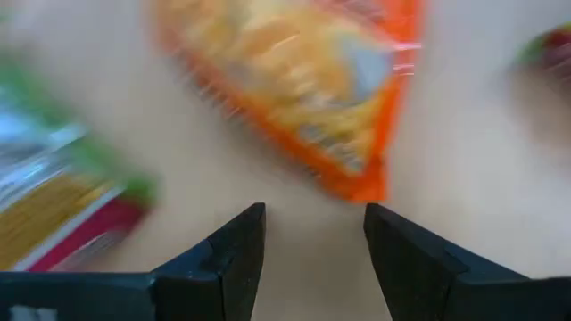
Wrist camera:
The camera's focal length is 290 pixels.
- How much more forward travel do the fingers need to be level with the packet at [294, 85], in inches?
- 0.3 inches
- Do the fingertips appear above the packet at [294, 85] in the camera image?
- no
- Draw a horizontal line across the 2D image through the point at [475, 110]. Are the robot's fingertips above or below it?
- below
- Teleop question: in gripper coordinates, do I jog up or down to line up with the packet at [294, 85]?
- up
